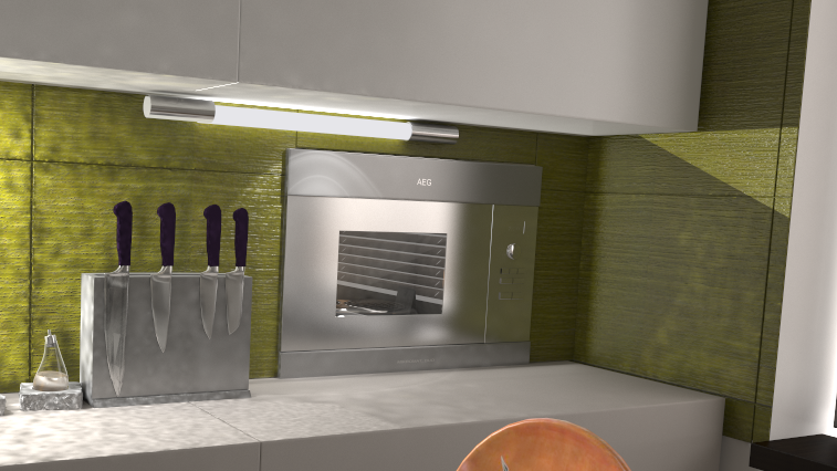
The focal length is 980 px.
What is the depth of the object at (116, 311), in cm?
167.2
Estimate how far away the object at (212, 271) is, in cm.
175.0
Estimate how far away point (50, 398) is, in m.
1.664
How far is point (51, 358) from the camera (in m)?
1.644
